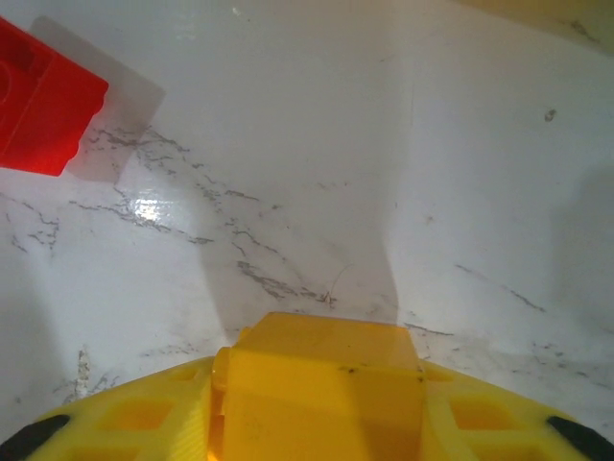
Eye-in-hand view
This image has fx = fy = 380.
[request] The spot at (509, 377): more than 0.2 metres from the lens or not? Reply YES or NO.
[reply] NO.
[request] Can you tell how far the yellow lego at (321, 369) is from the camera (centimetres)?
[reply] 7.3 centimetres from the camera.
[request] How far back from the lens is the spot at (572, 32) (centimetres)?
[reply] Around 9.5 centimetres.
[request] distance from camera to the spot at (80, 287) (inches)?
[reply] Looks like 4.5 inches.
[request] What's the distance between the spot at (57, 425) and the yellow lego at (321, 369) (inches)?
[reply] About 1.8 inches, straight-line.
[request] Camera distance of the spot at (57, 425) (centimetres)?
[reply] 6.1 centimetres from the camera.
